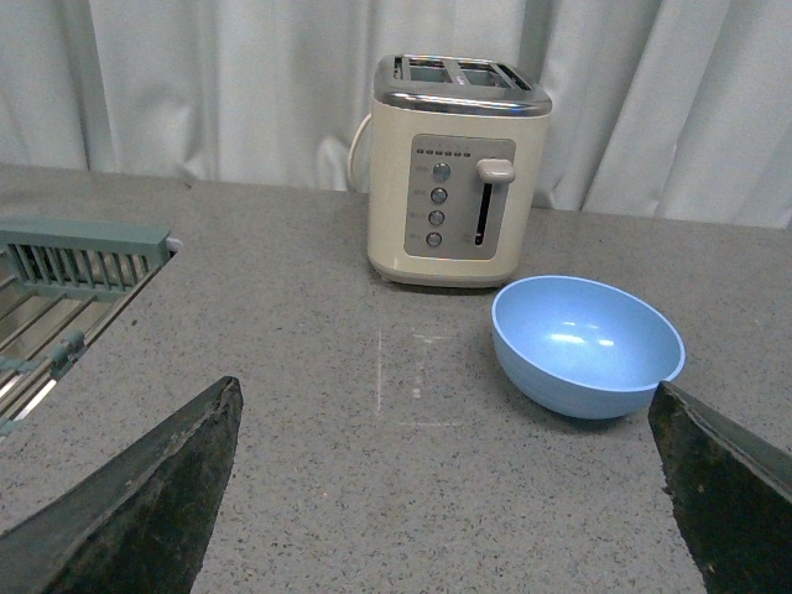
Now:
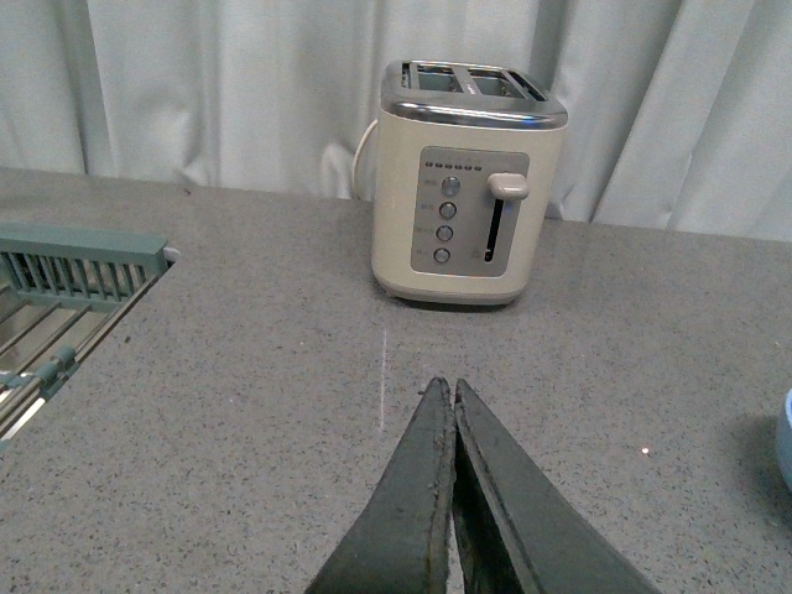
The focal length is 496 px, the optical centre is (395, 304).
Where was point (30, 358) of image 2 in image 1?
[36, 348]
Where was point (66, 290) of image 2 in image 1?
[71, 281]
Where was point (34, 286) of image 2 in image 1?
[40, 278]
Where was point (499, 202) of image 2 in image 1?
[487, 186]
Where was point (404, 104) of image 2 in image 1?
[395, 94]
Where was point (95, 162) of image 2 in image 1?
[98, 158]
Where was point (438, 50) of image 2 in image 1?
[430, 45]
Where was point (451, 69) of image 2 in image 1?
[442, 63]
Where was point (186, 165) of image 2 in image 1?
[186, 160]
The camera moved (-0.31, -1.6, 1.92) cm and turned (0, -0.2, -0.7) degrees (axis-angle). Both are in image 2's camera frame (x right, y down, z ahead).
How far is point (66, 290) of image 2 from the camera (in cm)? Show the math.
In image 1: (71, 281)
Lens distortion: small
Without the rotation = (71, 281) rotated by (0, 0.2, 0.7) degrees = (74, 277)
Shift in y = 277 - 290 = -13 px
Pixels from centre = 277 - 304 = -27 px
Depth = (focal length · move down - pixels from centre · move ahead) / shift = (496 · (-1.6) - (-27) · 1.92) / (-13) = (-793.6 - (-51.84)) / (-13) = -741.76 / (-13) = 57.1 cm
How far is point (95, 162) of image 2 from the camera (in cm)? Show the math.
In image 1: (98, 158)
Lens distortion: small
Without the rotation = (98, 158) rotated by (0, 0.2, 0.7) degrees = (102, 155)
Shift in x = 102 - 95 = 7 px, too small to triangulate
Estimated depth ≈ 70.9 cm
